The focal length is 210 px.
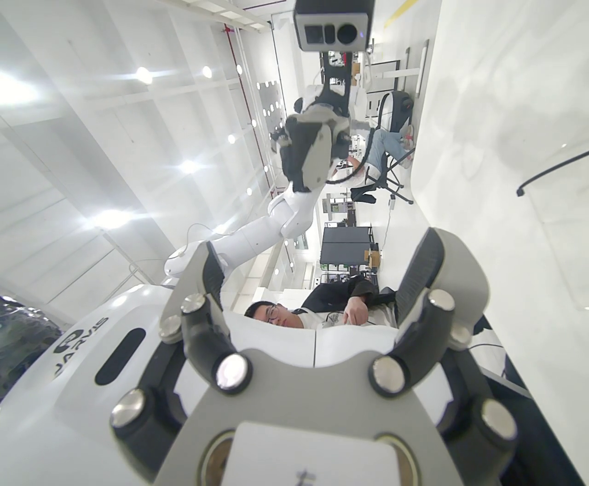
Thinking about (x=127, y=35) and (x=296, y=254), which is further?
(x=296, y=254)

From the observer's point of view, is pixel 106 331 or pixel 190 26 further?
pixel 190 26

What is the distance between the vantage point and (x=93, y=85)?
10.216ft

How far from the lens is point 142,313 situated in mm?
327

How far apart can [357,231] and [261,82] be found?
16.375 ft

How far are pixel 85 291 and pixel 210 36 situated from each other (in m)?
5.912

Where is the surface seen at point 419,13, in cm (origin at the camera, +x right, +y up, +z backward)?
(117.7, 235.0, -225.2)

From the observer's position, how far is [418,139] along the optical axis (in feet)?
1.516

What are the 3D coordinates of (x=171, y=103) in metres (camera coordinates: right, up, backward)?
(-2.780, 2.442, -4.050)

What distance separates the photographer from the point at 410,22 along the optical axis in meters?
2.505

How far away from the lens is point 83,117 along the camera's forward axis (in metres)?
3.008

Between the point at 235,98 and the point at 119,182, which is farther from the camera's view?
the point at 235,98

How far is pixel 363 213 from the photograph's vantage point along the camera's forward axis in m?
5.857

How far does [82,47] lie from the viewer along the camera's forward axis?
2981mm

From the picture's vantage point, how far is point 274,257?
5767mm

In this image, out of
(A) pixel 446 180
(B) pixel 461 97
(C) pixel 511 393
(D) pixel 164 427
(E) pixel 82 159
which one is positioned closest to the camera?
(D) pixel 164 427

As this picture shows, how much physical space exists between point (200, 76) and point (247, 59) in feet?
5.507

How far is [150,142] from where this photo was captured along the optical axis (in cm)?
378.9

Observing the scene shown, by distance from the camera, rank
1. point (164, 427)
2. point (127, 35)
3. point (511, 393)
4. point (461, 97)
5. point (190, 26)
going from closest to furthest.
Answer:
point (164, 427), point (461, 97), point (511, 393), point (127, 35), point (190, 26)

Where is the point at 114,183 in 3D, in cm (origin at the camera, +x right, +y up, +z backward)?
(-332.2, 73.8, -344.6)

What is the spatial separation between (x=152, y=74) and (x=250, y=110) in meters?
2.456

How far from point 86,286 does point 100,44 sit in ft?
12.381

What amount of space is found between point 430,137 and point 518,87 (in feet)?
0.687
